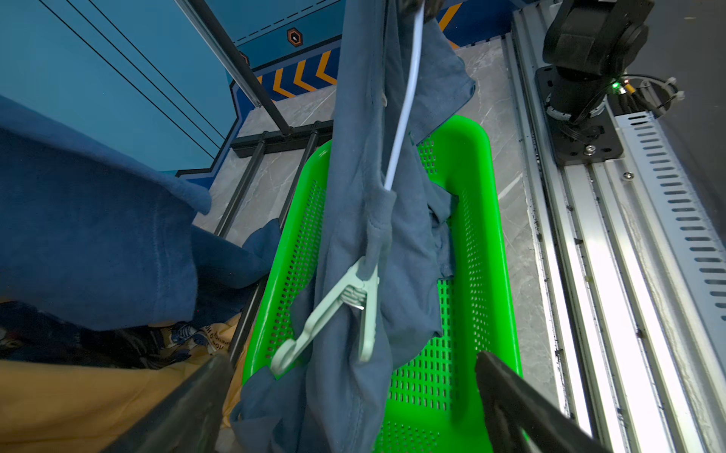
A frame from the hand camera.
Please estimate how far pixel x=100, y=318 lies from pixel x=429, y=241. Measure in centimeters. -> 26.9 cm
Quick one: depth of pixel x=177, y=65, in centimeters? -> 63.6 cm
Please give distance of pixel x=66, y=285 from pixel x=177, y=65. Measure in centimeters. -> 70.0 cm
